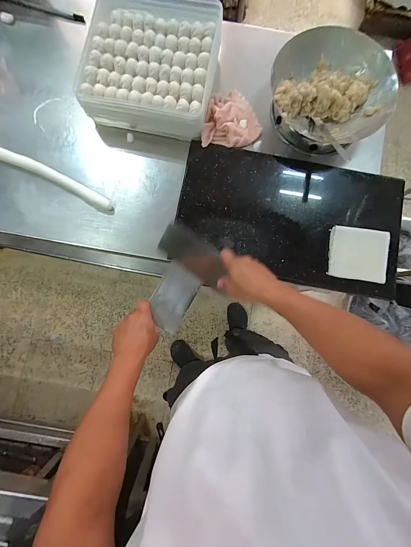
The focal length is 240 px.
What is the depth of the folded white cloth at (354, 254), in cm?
56.4
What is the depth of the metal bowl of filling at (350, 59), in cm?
59.9
